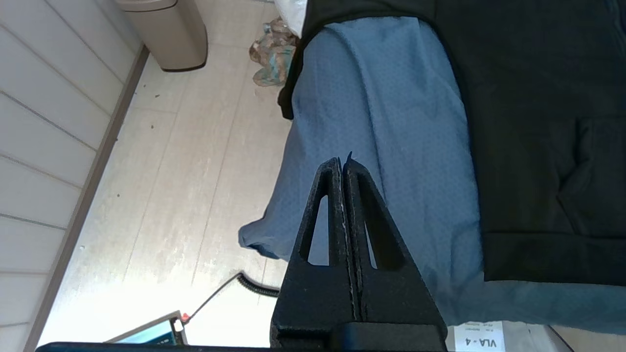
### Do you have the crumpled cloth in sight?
Yes.

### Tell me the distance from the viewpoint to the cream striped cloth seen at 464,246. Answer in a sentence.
I don't see a cream striped cloth.

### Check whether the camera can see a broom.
No.

